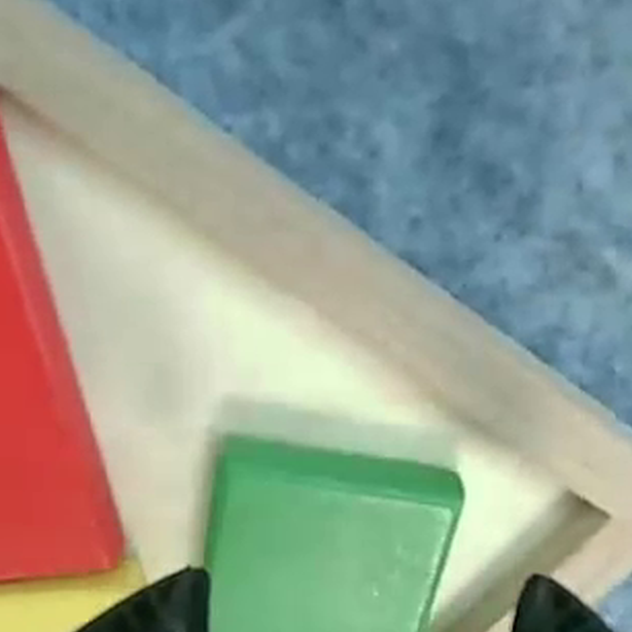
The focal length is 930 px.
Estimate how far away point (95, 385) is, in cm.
13.3
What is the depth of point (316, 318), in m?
0.13
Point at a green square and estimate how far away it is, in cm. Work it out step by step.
Pixel: (330, 552)
Edges: (206, 537), (440, 575)
Apparent size = √((440 - 206)² + (575 - 537)²) = 237 px
True size ≈ 3.5 cm
Distance = focal length · true size / apparent size = 930 · 3.5 / 237 = 13.7 cm
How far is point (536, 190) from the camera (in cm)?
12.0
